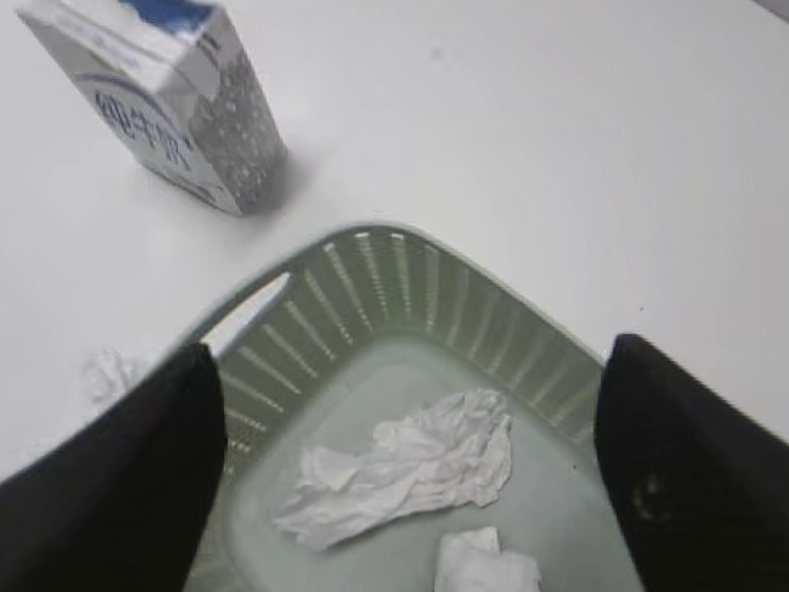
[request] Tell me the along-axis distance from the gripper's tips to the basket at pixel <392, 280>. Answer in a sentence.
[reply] Only counting the approach direction, the basket at pixel <392, 280> is forward of the fingertip plane by 131 mm.
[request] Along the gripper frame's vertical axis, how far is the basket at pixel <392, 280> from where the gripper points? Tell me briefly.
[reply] It's 43 mm down in the gripper's frame.
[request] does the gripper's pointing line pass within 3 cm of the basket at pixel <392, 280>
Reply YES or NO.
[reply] NO.
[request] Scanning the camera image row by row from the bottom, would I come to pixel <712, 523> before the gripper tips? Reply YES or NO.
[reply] YES.
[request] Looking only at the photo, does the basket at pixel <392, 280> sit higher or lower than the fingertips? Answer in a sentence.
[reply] In the photo, the basket at pixel <392, 280> appears higher than the fingertips.
